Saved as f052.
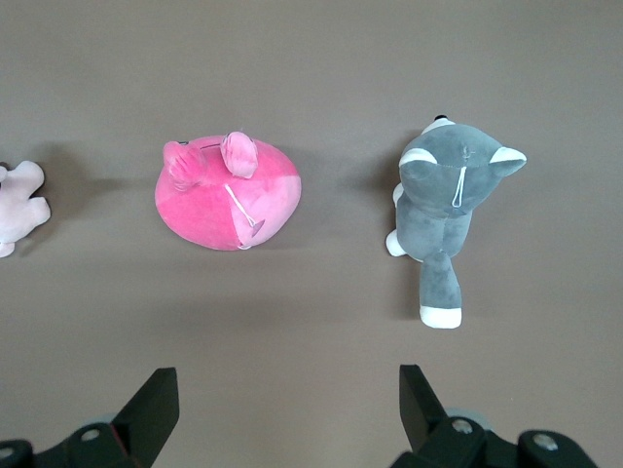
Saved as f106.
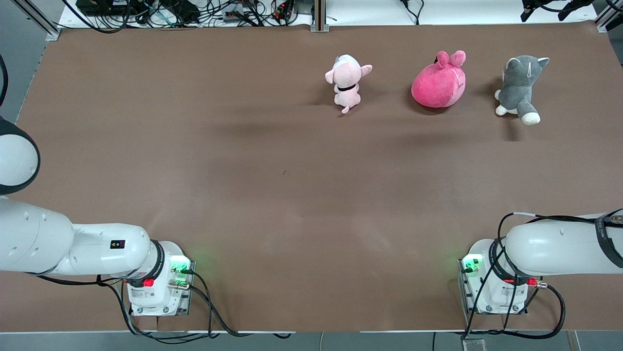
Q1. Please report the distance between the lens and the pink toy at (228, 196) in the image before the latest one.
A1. Approx. 42.9 cm

